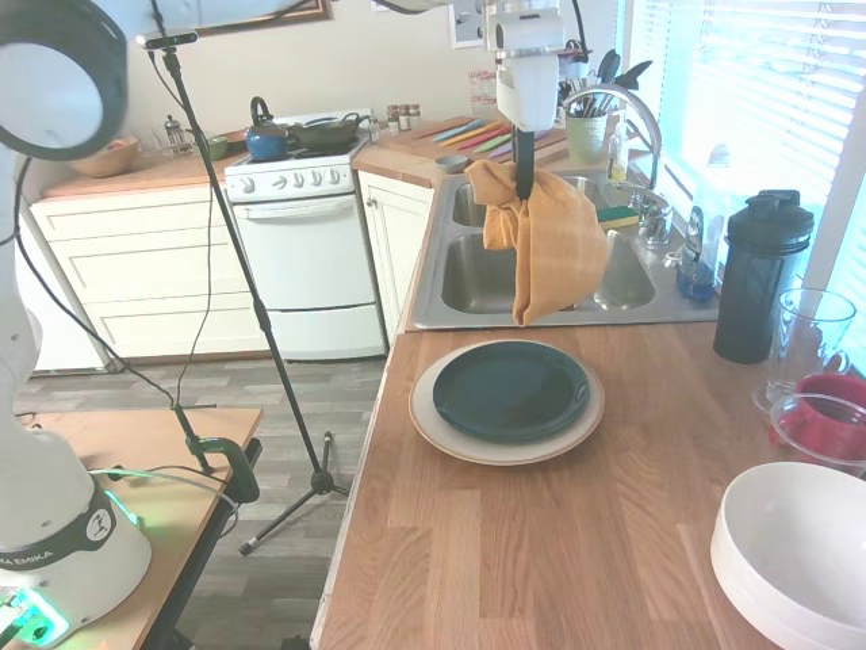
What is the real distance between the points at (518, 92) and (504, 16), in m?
0.092
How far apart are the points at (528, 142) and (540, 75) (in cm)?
11.1
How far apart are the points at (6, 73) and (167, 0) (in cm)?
13.6
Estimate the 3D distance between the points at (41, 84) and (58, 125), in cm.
2.7
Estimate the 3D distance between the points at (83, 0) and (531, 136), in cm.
45.7
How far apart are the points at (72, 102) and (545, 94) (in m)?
0.422
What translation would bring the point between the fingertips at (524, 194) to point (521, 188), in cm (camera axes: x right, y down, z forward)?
-0.6, -0.4, -1.3
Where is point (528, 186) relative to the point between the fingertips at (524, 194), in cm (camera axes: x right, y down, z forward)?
0.3, -0.7, -1.5
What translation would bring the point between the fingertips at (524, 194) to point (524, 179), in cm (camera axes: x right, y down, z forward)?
-0.4, -1.4, -2.1
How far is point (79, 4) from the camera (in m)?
0.378
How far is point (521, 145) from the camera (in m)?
0.649
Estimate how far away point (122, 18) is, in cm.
41.2
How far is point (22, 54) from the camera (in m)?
0.351
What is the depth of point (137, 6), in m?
0.413
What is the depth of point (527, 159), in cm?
66.0
